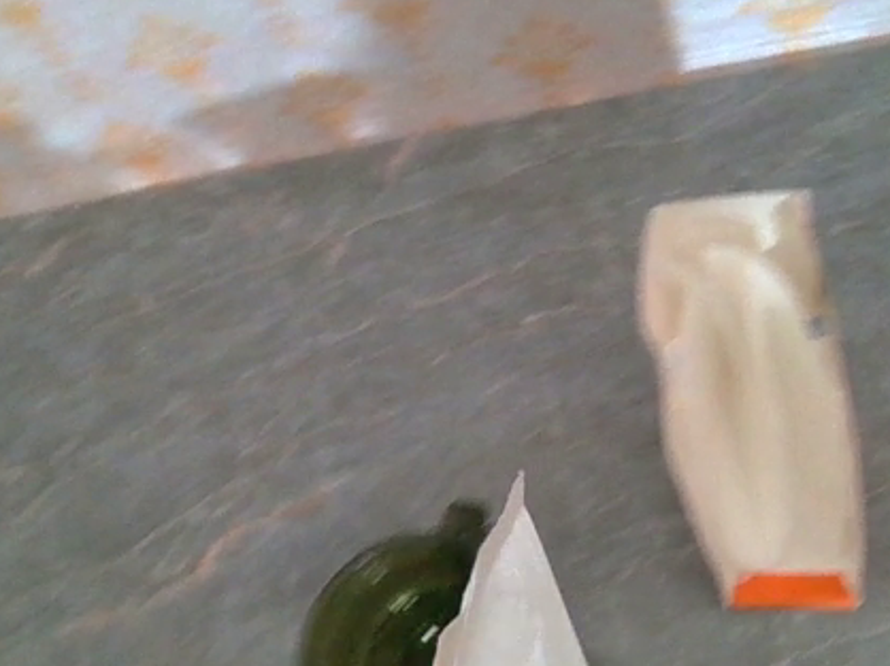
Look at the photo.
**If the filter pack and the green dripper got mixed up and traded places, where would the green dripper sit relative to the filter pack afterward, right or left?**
Right

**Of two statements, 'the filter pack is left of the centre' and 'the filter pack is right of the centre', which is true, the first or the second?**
The second

